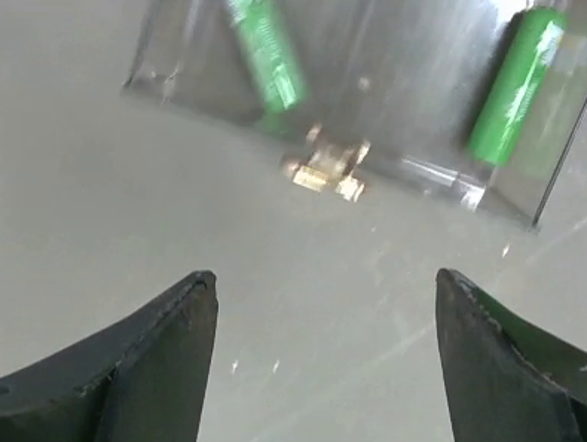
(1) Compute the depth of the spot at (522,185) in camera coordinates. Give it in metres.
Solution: 0.27
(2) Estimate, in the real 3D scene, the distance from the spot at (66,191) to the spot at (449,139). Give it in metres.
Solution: 0.19
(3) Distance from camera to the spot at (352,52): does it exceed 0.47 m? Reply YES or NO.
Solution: NO
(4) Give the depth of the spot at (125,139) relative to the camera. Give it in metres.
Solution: 0.28
